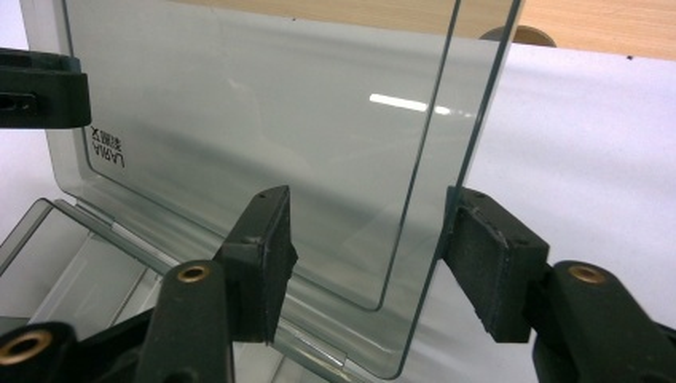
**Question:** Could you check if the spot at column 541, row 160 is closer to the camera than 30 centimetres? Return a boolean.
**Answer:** true

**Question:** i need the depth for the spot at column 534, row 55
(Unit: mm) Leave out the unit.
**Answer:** 186

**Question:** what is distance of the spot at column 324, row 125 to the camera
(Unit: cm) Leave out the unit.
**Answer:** 20.0

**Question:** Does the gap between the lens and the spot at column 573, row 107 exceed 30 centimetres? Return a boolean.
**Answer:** false

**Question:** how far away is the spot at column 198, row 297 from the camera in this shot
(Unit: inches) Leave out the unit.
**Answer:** 2.4

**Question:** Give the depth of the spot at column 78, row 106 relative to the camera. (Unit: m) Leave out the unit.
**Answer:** 0.146

